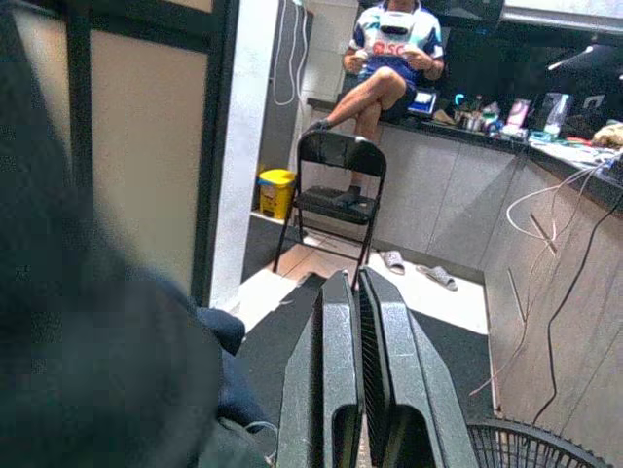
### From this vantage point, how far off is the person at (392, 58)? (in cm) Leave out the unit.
178.4

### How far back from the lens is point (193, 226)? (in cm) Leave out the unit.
107.2

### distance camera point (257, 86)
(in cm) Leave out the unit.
110.0

